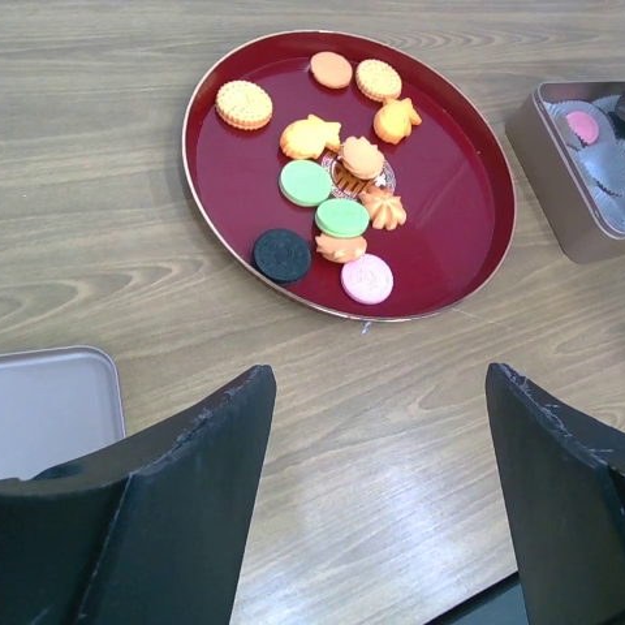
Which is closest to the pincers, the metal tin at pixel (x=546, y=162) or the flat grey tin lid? flat grey tin lid
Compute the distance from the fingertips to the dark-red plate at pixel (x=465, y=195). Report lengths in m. 0.379
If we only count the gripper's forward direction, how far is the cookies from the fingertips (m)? 0.252
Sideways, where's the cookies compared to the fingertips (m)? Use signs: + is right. -0.032
